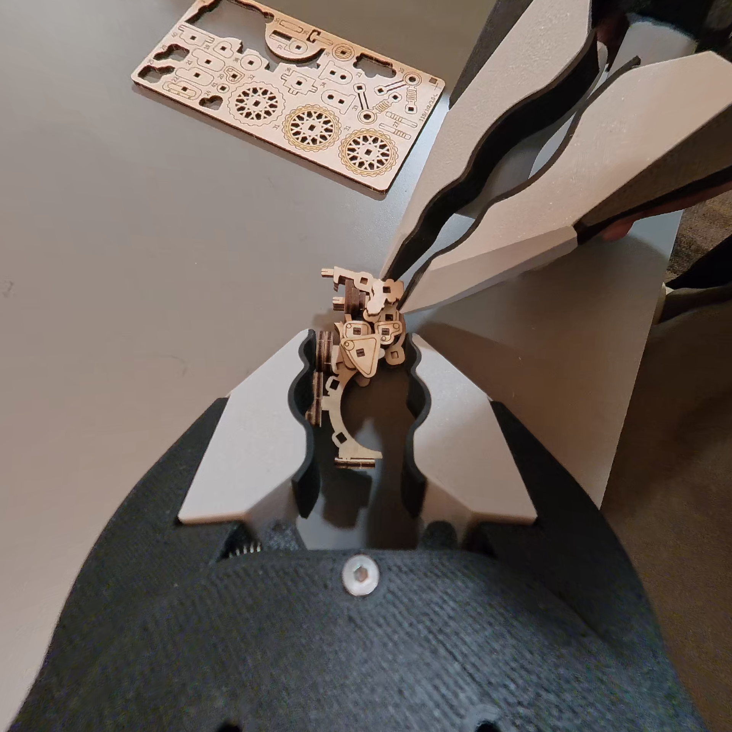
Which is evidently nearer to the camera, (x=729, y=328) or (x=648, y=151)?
(x=648, y=151)

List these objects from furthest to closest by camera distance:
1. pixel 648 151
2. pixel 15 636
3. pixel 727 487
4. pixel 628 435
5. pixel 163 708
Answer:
pixel 628 435 → pixel 727 487 → pixel 15 636 → pixel 648 151 → pixel 163 708

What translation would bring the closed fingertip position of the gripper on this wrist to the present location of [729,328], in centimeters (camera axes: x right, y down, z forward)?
(20.6, -0.7, 2.1)

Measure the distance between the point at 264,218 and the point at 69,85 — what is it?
0.145m

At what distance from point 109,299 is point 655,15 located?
22.9 centimetres

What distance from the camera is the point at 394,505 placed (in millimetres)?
139

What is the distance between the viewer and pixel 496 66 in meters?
0.098

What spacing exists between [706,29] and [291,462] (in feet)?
0.465

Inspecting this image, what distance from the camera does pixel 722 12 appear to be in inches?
2.77

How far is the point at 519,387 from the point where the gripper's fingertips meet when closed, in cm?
8.1

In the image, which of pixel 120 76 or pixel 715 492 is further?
pixel 120 76

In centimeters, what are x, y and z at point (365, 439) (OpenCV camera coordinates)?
(0.0, 3.5, 14.5)

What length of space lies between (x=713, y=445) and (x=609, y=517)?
0.199 ft

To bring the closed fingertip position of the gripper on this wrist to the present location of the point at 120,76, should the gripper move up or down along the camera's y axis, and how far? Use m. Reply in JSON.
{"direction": "up", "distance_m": 0.158}

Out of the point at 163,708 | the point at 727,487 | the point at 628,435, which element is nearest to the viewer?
the point at 163,708

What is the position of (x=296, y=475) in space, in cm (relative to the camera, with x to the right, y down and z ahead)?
(-1.6, 2.5, 7.0)

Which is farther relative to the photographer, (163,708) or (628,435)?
(628,435)

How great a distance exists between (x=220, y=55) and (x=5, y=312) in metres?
0.189

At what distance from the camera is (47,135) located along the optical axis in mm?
172

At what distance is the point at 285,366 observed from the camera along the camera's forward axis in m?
0.108

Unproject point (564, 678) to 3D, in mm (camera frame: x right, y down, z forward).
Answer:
(26, 41, 40)

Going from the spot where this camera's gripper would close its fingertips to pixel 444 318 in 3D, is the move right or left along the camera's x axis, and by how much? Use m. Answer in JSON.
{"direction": "right", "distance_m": 0.041}

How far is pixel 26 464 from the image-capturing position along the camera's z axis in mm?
135

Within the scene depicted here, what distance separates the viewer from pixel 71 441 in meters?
0.138

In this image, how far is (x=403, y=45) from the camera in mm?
199

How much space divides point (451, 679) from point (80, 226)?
9.10 inches

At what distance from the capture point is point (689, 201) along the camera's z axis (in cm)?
10.2
